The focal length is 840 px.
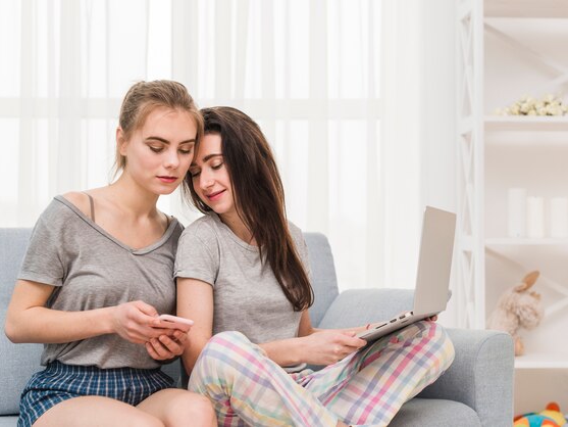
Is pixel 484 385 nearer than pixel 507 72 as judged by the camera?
Yes

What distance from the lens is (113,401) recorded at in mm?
1536

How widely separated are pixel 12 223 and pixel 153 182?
1506mm

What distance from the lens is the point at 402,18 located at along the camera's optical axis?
3189 mm

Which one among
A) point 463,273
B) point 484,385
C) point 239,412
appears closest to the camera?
point 239,412

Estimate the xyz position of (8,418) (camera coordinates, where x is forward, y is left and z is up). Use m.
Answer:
(1.90, 0.62, -0.46)

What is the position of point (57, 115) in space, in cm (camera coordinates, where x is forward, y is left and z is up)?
(308, 83, 36)

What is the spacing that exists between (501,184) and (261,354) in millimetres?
1914

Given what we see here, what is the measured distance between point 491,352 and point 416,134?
1439 mm

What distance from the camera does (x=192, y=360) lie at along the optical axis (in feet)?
5.64

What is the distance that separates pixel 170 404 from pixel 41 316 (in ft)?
1.05

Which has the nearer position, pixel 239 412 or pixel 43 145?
pixel 239 412

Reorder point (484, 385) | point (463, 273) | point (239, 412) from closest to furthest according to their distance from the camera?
point (239, 412) → point (484, 385) → point (463, 273)

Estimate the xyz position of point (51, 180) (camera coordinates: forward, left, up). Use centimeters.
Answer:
(308, 85, 12)

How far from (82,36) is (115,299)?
165cm

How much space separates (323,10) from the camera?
315cm

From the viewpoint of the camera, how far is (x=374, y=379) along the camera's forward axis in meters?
1.78

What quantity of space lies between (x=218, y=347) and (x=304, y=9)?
6.31ft

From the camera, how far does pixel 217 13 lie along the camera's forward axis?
312 centimetres

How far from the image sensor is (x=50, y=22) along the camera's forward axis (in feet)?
10.1

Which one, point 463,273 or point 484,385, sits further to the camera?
point 463,273

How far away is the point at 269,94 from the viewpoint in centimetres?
313

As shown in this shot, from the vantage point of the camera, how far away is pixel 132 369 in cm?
173
